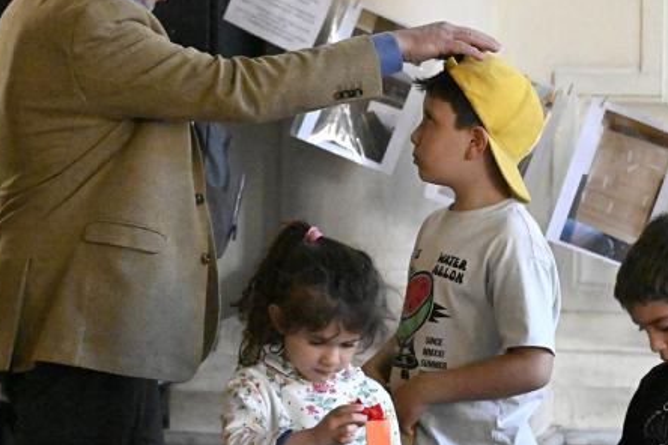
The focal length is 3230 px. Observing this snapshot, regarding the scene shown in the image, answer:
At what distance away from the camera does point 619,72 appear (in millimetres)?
7229

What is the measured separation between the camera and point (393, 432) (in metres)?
4.88

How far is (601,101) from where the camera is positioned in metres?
7.19

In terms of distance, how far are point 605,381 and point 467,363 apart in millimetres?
1795

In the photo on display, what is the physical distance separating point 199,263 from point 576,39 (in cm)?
176

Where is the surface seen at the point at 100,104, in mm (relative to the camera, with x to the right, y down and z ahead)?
(-404, -204, 5575)

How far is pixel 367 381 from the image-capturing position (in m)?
5.13

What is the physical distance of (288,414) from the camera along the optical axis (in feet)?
16.2

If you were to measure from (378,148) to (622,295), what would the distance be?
6.76 feet

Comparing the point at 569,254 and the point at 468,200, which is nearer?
the point at 468,200

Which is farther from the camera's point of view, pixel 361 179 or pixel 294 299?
pixel 361 179

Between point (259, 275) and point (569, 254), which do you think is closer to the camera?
point (259, 275)

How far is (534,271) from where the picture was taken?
553 cm

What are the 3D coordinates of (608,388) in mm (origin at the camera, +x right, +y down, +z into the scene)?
(619, 375, 7302)

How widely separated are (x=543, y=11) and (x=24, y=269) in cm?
195

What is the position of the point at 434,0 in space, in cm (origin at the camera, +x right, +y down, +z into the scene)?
(22, -48, 703)

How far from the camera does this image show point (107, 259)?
561cm

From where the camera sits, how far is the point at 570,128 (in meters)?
7.22

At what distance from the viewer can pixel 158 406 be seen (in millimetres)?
5821

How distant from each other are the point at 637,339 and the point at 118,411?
1931 millimetres

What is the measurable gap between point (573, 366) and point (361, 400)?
7.78ft
